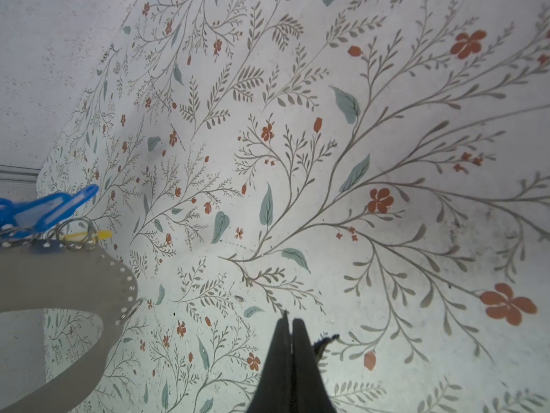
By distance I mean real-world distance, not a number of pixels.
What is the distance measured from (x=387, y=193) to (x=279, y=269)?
0.322ft

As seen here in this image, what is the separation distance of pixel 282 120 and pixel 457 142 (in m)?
0.120

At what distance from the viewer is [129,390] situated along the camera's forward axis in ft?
1.085

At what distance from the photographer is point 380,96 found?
0.141 meters

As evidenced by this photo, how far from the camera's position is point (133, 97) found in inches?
13.52

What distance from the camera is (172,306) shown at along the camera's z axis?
0.275 m

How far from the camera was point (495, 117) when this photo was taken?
0.352ft

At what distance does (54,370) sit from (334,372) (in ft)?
2.173

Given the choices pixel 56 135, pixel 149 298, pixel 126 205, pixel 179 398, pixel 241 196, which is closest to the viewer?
pixel 241 196

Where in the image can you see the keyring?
(53, 282)

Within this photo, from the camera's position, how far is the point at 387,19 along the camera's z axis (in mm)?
139

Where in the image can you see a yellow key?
[82,235]

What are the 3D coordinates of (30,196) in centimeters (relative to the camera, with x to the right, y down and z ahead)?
(-67.8, -2.8, 69.8)

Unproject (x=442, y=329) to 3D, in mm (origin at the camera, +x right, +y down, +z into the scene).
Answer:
(92, 63, 121)

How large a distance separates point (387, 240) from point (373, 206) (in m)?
0.021

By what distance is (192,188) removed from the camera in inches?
10.11

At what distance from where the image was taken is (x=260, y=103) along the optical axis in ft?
0.659

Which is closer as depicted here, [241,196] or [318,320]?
[318,320]

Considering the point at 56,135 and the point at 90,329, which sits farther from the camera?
the point at 56,135
